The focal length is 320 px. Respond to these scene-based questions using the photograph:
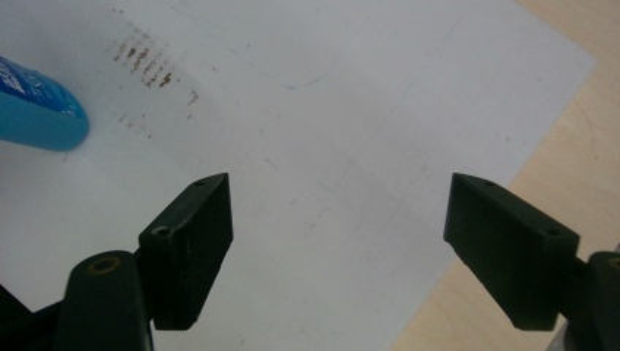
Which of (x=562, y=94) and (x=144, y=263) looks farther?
(x=562, y=94)

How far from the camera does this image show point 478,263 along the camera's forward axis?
89 mm

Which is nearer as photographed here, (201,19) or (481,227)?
(481,227)

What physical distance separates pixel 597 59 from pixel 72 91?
1.668 feet

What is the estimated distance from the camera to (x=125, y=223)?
0.29 m

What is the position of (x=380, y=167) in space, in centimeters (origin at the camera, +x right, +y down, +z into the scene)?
(6.5, -0.7, 28.9)

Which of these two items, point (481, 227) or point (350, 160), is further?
point (350, 160)

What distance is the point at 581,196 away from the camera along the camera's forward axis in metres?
0.30

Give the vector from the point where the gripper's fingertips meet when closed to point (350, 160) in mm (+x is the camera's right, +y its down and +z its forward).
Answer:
(28, -20, 178)

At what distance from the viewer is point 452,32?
11.88 inches

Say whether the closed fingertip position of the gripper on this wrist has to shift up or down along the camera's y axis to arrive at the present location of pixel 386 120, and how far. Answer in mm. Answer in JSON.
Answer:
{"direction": "up", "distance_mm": 57}

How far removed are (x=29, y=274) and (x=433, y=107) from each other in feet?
1.31

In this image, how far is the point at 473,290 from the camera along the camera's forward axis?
0.938 feet

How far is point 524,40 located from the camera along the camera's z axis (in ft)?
0.98

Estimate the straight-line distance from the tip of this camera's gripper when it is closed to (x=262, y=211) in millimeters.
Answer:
185

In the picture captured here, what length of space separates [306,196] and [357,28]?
0.17 m

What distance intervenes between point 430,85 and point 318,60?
108 millimetres

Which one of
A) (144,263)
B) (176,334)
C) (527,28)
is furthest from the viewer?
(527,28)

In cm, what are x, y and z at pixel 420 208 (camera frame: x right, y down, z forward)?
(9.9, 3.0, 28.4)

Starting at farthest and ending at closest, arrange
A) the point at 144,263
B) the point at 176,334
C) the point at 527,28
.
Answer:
1. the point at 527,28
2. the point at 176,334
3. the point at 144,263

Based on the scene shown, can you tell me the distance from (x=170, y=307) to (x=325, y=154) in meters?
0.23

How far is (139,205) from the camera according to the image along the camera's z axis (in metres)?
0.29

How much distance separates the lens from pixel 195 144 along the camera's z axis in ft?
0.97

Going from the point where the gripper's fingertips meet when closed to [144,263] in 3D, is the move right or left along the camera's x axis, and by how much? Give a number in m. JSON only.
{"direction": "left", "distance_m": 0.045}

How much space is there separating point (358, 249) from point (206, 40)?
0.801 ft

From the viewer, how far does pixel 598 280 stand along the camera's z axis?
0.06 m

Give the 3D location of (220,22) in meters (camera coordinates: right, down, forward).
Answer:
(-0.087, -0.148, 0.308)
